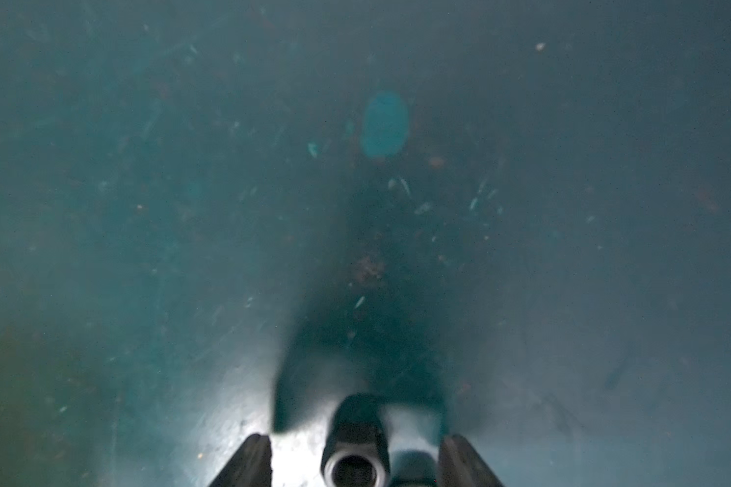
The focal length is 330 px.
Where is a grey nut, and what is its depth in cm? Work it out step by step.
Pixel: (355, 459)
Edges: (321, 460), (389, 464)
Size in the image = √((389 - 321)² + (464 - 460)²) = 68 px
Real size ≈ 1.9 cm
Distance = focal length × real size / size in the image = 330 × 1.9 / 68 = 9.2 cm
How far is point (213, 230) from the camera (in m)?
0.10
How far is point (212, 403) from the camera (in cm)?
10.5
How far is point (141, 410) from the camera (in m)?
0.11
